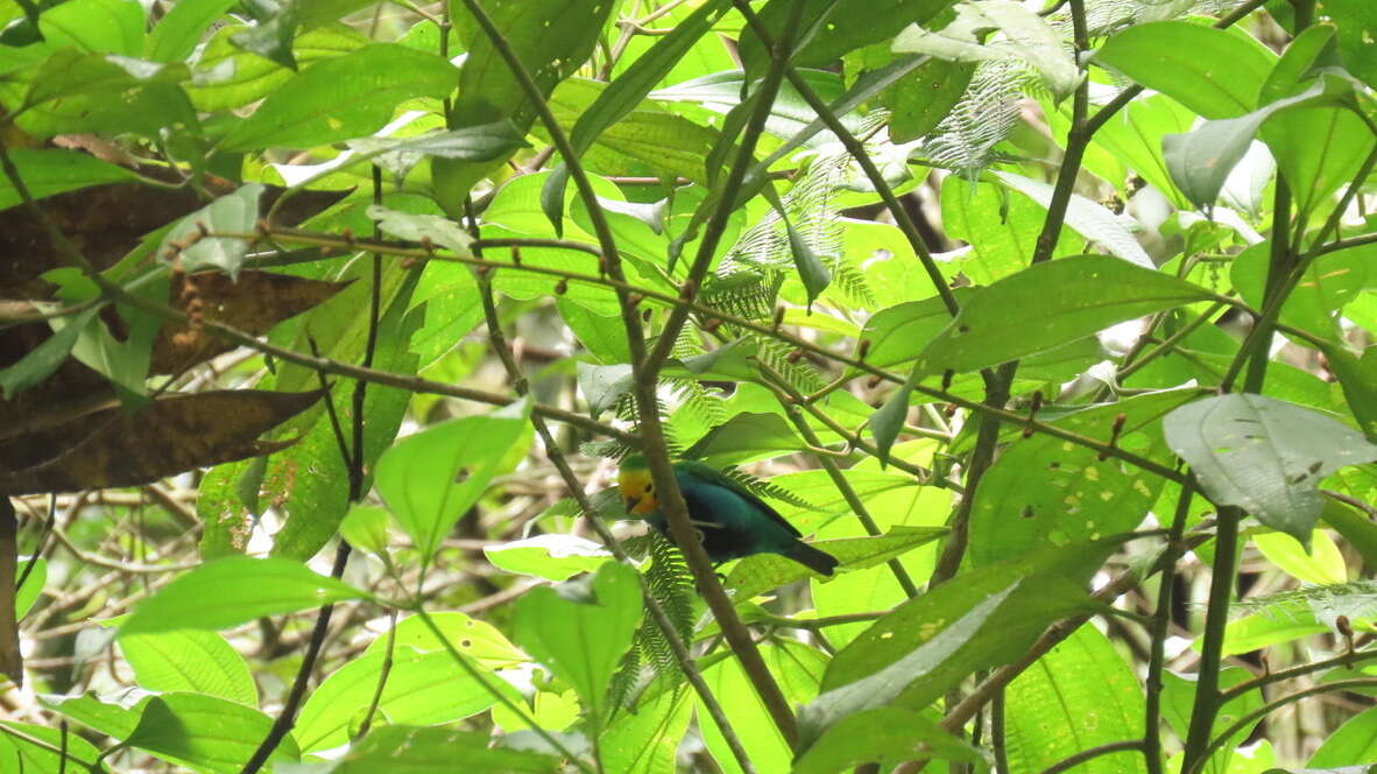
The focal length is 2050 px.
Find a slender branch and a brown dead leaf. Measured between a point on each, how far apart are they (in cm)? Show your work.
Slender branch: at (1159, 637), depth ≈ 96.5 cm
Brown dead leaf: at (232, 311), depth ≈ 91.9 cm
Offset in the image plane ≈ 45.3 cm
Depth offset = 96.5 - 91.9 = 4.6 cm
Distance = √(offset in the image plane² + depth offset²) = √(45.3² + 4.6²) = 45.5 cm
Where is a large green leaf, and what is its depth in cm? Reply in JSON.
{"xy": [953, 634], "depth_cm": 85.9}
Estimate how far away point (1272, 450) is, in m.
0.83
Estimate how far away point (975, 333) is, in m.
0.87
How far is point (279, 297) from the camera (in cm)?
92.4
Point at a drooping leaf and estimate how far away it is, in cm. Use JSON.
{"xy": [1049, 312], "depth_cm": 88.5}
